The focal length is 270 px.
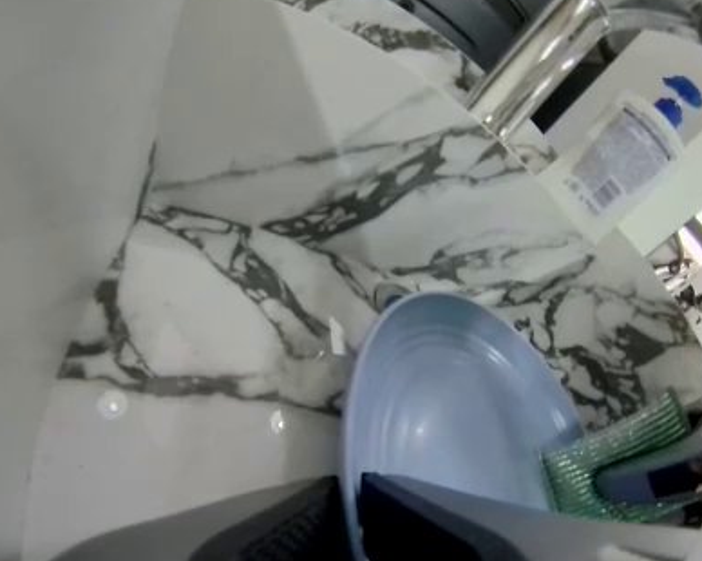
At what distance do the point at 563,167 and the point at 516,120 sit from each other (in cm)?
9.5

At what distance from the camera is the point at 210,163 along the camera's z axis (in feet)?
0.498

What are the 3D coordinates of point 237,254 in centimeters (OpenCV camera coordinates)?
(-6.9, -1.8, 16.3)

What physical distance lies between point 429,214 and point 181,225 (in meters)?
0.167

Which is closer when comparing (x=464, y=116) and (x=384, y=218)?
(x=464, y=116)

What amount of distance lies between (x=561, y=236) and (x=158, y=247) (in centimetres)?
31.3

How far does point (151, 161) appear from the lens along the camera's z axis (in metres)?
0.138

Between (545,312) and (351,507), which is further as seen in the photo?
(545,312)

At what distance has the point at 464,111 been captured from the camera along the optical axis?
0.149 m

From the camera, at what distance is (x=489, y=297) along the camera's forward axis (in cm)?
27.9

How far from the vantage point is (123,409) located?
0.247ft

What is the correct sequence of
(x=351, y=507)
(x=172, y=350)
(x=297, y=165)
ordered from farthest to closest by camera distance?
(x=297, y=165) > (x=172, y=350) > (x=351, y=507)

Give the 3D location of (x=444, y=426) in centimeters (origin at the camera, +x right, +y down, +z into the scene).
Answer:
(5.6, 8.3, 13.9)

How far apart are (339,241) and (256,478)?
0.166 m

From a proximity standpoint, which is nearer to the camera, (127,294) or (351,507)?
(351,507)

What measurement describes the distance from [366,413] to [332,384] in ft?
0.077

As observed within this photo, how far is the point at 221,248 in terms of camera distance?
0.522 ft

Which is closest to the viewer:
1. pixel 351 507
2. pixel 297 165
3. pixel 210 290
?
pixel 351 507

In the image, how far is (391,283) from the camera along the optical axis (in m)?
0.231

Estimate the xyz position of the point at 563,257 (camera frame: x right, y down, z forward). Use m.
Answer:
(0.214, -0.032, 0.243)

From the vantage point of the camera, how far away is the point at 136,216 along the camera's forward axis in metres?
0.139

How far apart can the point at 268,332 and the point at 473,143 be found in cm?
16.7

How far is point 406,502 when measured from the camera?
67 mm
